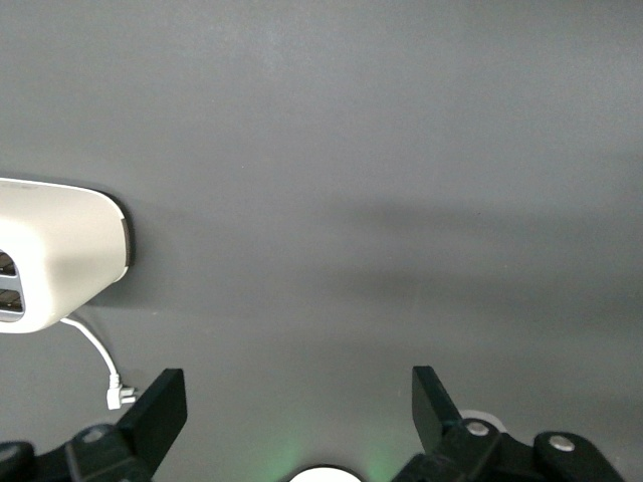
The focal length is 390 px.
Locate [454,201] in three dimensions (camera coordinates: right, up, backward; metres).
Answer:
(0.165, 0.056, -0.494)

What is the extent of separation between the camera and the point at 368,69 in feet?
1.473

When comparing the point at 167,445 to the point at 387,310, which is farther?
the point at 387,310

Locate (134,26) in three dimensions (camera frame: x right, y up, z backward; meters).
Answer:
(-0.222, 0.255, -0.449)

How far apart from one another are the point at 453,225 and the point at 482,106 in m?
0.147

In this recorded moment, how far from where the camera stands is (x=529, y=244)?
0.507 metres

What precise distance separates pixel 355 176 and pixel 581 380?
454 mm

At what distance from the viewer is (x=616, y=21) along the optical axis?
1.370 ft

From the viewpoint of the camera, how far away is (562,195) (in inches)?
19.01

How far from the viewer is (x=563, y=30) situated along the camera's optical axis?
0.423m

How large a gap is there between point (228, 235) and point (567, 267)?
456 mm

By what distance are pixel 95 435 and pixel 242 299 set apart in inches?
18.16

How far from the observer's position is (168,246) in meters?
0.542

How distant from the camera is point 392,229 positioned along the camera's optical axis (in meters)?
0.512

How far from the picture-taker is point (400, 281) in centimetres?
53.7

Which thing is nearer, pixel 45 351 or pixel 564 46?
pixel 564 46

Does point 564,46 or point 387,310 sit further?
point 387,310
